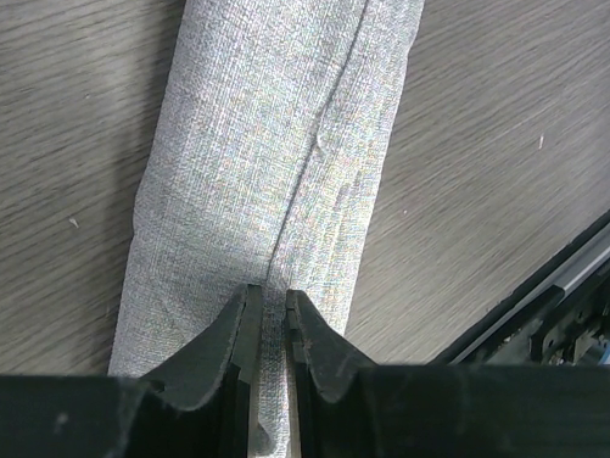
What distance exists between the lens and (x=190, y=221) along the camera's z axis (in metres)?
0.139

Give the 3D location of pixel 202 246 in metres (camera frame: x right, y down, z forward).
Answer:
(-0.031, 0.005, 0.142)

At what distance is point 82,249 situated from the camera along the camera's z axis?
0.140 metres

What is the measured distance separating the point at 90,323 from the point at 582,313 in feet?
1.211

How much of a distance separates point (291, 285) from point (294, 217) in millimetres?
23

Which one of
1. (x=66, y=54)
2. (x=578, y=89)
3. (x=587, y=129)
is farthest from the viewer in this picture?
(x=587, y=129)

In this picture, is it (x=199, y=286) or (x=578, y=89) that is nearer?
(x=199, y=286)

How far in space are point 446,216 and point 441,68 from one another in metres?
0.074

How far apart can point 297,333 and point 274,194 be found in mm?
58

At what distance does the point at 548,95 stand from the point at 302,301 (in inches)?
8.58

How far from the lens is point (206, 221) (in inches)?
5.52

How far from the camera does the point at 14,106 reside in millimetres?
118

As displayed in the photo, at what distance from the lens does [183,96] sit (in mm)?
132

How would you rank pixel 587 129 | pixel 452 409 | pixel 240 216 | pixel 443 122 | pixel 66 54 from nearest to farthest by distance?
pixel 452 409, pixel 66 54, pixel 240 216, pixel 443 122, pixel 587 129

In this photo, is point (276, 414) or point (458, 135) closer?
point (276, 414)

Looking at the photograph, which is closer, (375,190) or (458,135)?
(375,190)

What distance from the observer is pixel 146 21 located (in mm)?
132

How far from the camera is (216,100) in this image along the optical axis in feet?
0.439

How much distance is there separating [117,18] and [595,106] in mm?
293

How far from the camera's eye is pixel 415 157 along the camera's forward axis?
0.219 m

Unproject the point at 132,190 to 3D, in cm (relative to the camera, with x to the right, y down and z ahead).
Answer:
(-5.3, -1.2, 14.4)

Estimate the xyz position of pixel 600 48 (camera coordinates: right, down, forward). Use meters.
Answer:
(0.172, -0.105, 0.286)

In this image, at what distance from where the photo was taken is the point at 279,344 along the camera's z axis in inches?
6.05
